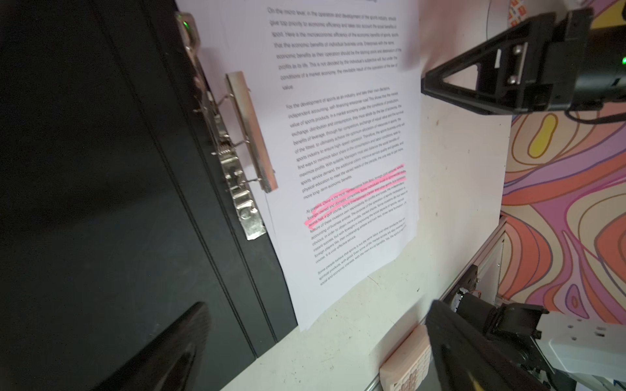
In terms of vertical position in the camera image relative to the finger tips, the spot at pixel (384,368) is further down.
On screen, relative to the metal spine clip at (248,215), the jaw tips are lower.
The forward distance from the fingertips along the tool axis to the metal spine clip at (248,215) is 8.0 centimetres.
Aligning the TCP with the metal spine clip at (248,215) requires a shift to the left.
